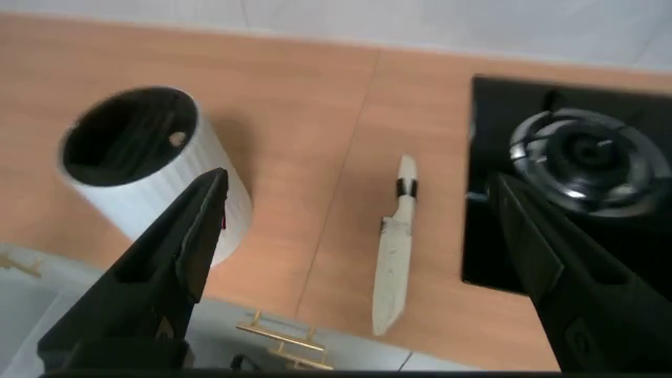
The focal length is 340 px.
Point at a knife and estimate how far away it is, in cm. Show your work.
Position in the image: (391, 285)
Edge pixels: (379, 243), (411, 247)
Size in the image = sqrt((411 - 379)^2 + (247 - 243)^2) = 32 px
Real size ≈ 4.2 cm
Depth = focal length * real size / size in the image = 340 * 4.2 / 32 = 44.6 cm
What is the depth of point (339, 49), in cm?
74.6
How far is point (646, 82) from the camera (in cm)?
64.4
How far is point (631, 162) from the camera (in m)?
0.529
